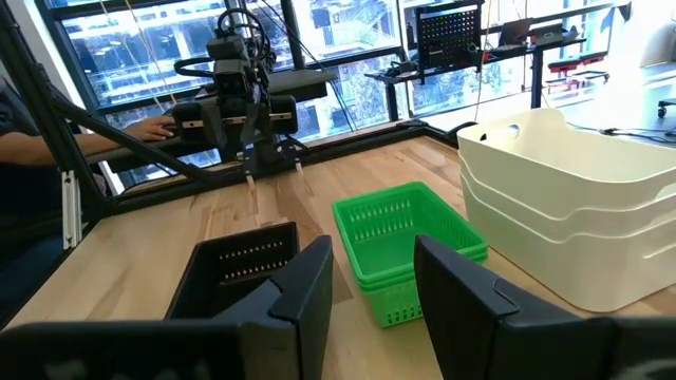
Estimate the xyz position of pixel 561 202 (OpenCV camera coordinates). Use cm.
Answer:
(17.1, 0.8, 26.8)

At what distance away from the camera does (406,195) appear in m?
0.44

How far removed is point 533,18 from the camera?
2684mm

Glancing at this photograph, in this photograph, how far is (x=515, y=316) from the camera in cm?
6.0

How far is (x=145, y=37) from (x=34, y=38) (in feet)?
2.15

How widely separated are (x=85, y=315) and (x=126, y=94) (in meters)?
2.89

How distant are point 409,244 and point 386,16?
115.99 inches

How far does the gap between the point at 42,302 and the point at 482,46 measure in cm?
285.0

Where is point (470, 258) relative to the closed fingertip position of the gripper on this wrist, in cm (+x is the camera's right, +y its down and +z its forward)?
(9.4, 3.6, 17.2)

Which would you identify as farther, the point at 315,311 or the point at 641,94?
the point at 641,94

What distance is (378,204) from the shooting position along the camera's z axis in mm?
437

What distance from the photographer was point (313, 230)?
19.70 inches

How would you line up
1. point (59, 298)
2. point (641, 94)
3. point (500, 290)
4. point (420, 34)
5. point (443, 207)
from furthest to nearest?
point (641, 94) → point (420, 34) → point (59, 298) → point (443, 207) → point (500, 290)

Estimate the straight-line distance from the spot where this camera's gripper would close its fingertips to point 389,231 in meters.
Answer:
0.34

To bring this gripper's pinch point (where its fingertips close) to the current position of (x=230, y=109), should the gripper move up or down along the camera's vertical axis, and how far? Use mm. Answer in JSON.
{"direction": "up", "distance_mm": 149}

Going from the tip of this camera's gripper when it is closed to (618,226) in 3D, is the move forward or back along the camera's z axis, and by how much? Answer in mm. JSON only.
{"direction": "forward", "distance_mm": 133}

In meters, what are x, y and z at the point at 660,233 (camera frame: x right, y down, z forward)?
(0.237, 0.032, 0.254)

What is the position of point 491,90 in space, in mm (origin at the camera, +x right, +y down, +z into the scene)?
(1494, -1023, 3449)

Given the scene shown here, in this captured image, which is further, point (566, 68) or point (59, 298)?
point (566, 68)

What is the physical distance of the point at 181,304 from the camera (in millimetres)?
317

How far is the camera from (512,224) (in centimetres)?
33.4

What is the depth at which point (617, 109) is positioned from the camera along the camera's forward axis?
10.046 ft

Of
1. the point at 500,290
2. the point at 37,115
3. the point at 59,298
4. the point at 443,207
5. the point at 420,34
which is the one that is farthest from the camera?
the point at 420,34

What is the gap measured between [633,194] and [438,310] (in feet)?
0.74

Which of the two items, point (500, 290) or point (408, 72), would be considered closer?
point (500, 290)

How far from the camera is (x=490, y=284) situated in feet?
0.24

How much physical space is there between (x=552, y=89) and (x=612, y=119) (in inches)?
29.52
